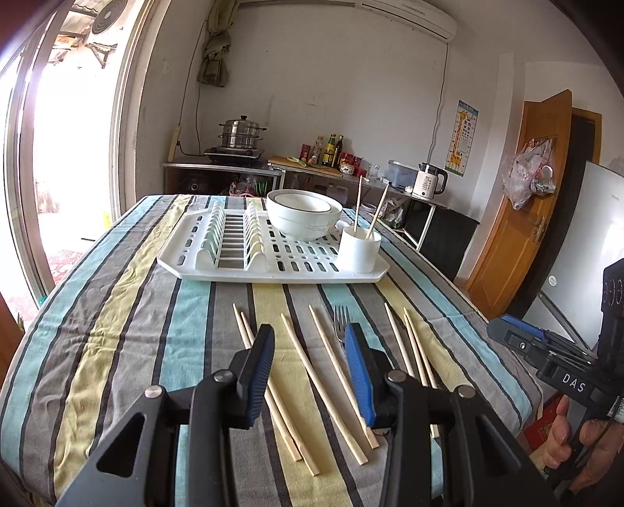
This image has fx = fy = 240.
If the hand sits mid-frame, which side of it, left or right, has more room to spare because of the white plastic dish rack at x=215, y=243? right
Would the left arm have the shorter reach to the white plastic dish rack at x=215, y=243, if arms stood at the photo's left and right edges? yes
